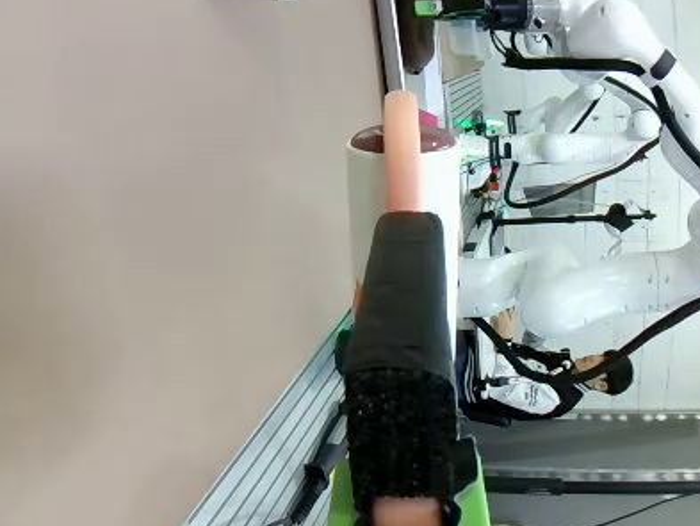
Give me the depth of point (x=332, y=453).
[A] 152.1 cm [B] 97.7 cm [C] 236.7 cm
[B]
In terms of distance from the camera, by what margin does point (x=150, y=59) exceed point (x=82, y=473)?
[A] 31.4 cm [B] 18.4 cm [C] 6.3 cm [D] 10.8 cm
[C]
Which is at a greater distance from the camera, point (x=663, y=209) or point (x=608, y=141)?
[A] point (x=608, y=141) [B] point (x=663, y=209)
[B]
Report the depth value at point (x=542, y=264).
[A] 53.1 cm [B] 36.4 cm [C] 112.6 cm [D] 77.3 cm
[C]
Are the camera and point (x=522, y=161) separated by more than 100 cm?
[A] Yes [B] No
[A]
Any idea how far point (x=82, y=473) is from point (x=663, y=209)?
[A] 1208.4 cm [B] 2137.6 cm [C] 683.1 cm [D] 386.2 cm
[D]
